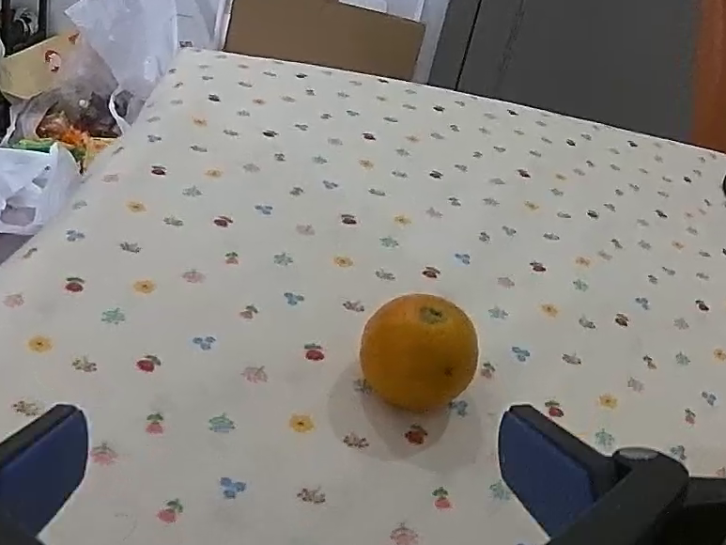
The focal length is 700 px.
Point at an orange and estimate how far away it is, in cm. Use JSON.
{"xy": [416, 339], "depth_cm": 21.1}
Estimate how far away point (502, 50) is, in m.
1.60
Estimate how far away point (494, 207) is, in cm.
34.3
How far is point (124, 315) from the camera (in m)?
0.24
